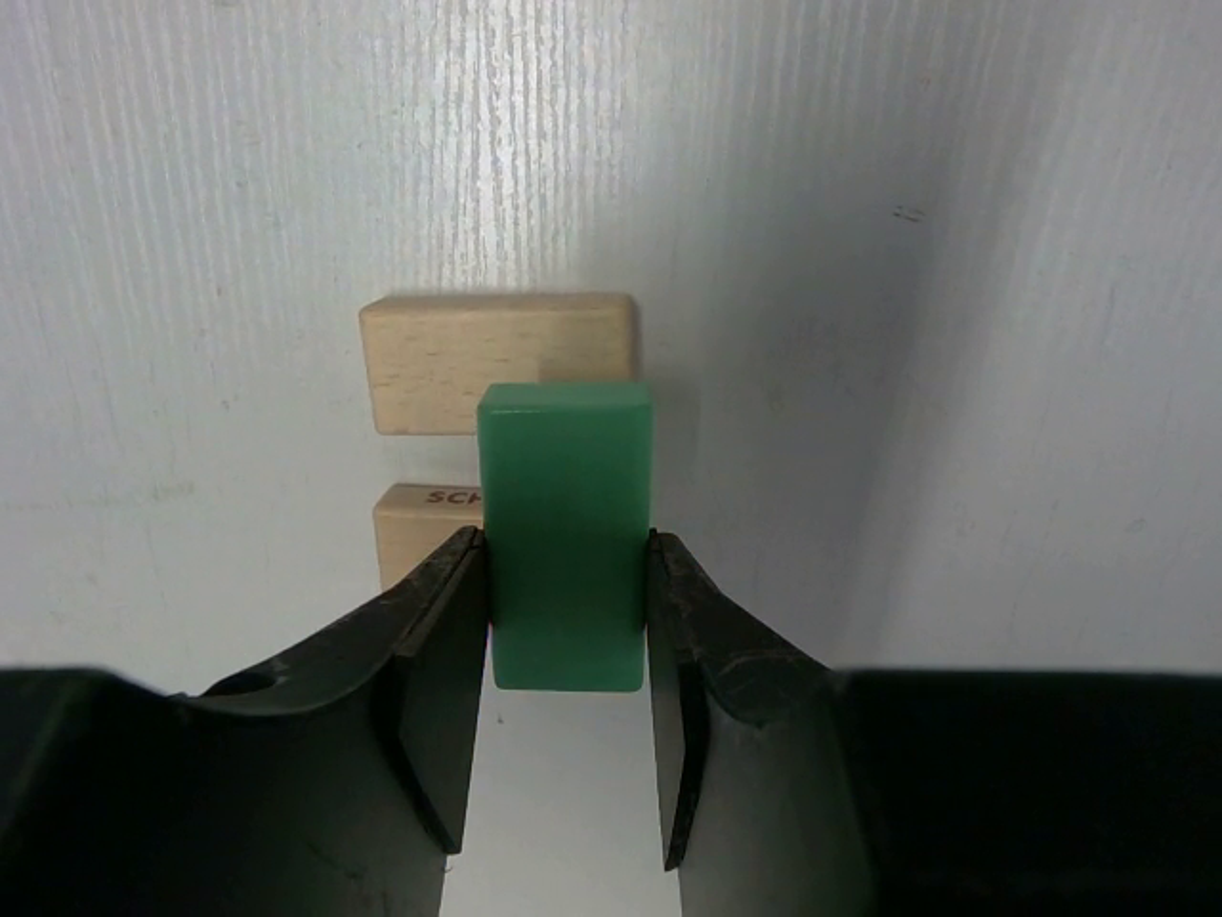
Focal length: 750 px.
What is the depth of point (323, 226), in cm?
17.1
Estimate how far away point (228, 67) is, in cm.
16.0
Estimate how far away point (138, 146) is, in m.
0.167
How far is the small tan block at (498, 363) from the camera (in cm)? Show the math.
Real size ≈ 6.0 cm
Opposite edges: (368, 366), (635, 361)
Apparent size = √((635 - 368)² + (366 - 361)²) = 267 px
Depth = focal length × real size / apparent size = 750 × 6.0 / 267 = 16.9 cm
